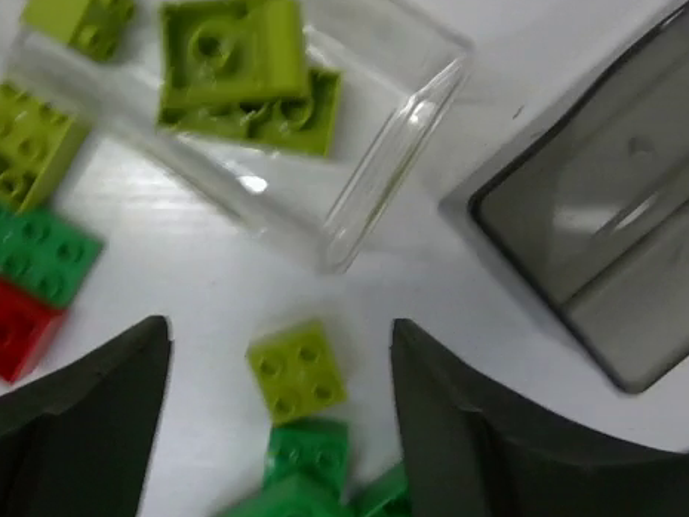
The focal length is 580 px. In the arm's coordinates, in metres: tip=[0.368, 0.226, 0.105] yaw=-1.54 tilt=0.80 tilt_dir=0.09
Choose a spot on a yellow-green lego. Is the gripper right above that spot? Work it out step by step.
Yellow-green lego: pixel (301, 371)
Where the gripper would land: (300, 288)
Offset right in the picture ~ 0.001 m
Offset up in the picture ~ -0.030 m
Picture right, in the arm's axes = (cos(yaw), sin(yaw)) = (cos(-1.54), sin(-1.54)) = (0.031, -1.000)
Picture up, in the arm's axes = (-sin(yaw), cos(yaw)) = (1.000, 0.031)
Move = offset right * picture right + offset up * picture up = 0.001 * (0.031, -1.000) + (-0.030) * (1.000, 0.031) = (-0.030, -0.002) m
Target = tip + move = (0.368, 0.226) + (-0.030, -0.002) = (0.338, 0.224) m
Distance to move = sqrt((-0.030)**2 + (-0.002)**2) = 0.030 m
Lined up (within 0.02 m)? 0.030 >= 0.02, so no
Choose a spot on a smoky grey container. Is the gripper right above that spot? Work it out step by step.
Smoky grey container: pixel (643, 234)
Where the gripper would land: (300, 288)
Offset right in the picture ~ 0.139 m
Offset up in the picture ~ 0.023 m
Picture right, in the arm's axes = (cos(yaw), sin(yaw)) = (cos(-1.54), sin(-1.54)) = (0.031, -1.000)
Picture up, in the arm's axes = (-sin(yaw), cos(yaw)) = (1.000, 0.031)
Move = offset right * picture right + offset up * picture up = 0.139 * (0.031, -1.000) + 0.023 * (1.000, 0.031) = (0.027, -0.138) m
Target = tip + move = (0.368, 0.226) + (0.027, -0.138) = (0.395, 0.088) m
Distance to move = sqrt(0.027**2 + (-0.138)**2) = 0.141 m
Lined up (within 0.02 m)? 0.141 >= 0.02, so no
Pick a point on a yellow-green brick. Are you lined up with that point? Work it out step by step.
Yellow-green brick: pixel (15, 145)
Where the gripper would land: (300, 288)
Offset right in the picture ~ -0.106 m
Offset up in the picture ~ 0.055 m
Picture right, in the arm's axes = (cos(yaw), sin(yaw)) = (cos(-1.54), sin(-1.54)) = (0.031, -1.000)
Picture up, in the arm's axes = (-sin(yaw), cos(yaw)) = (1.000, 0.031)
Move = offset right * picture right + offset up * picture up = -0.106 * (0.031, -1.000) + 0.055 * (1.000, 0.031) = (0.052, 0.108) m
Target = tip + move = (0.368, 0.226) + (0.052, 0.108) = (0.420, 0.334) m
Distance to move = sqrt(0.052**2 + 0.108**2) = 0.120 m
Lined up (within 0.02 m)? 0.120 >= 0.02, so no
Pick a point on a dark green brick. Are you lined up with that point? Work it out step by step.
Dark green brick: pixel (15, 240)
Where the gripper would land: (300, 288)
Offset right in the picture ~ -0.113 m
Offset up in the picture ~ 0.020 m
Picture right, in the arm's axes = (cos(yaw), sin(yaw)) = (cos(-1.54), sin(-1.54)) = (0.031, -1.000)
Picture up, in the arm's axes = (-sin(yaw), cos(yaw)) = (1.000, 0.031)
Move = offset right * picture right + offset up * picture up = -0.113 * (0.031, -1.000) + 0.020 * (1.000, 0.031) = (0.016, 0.114) m
Target = tip + move = (0.368, 0.226) + (0.016, 0.114) = (0.384, 0.340) m
Distance to move = sqrt(0.016**2 + 0.114**2) = 0.115 m
Lined up (within 0.02 m)? 0.115 >= 0.02, so no
